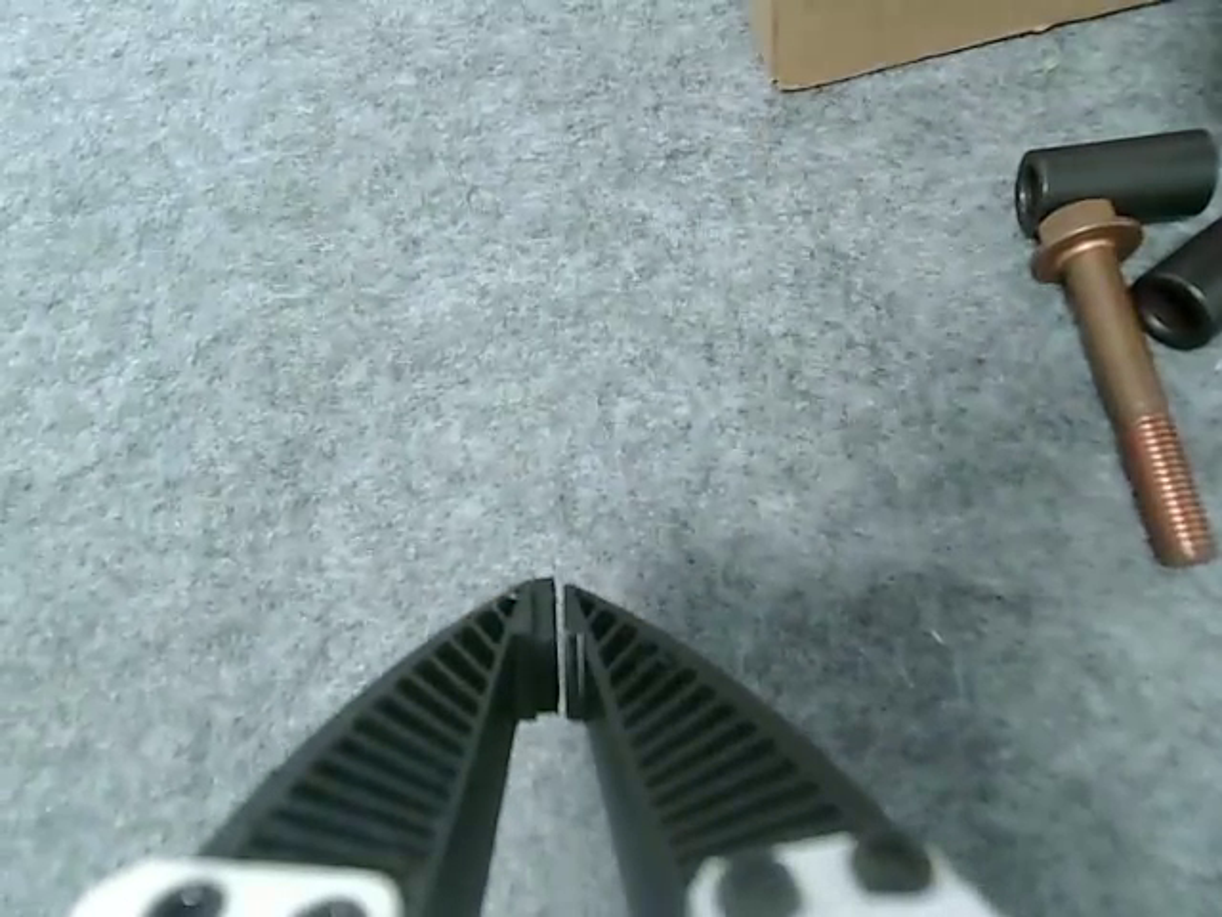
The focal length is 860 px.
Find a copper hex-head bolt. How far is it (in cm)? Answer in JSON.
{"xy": [1089, 239], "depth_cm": 17.5}
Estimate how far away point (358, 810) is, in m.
0.09
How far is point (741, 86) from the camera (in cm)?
23.1
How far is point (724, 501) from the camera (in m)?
0.18
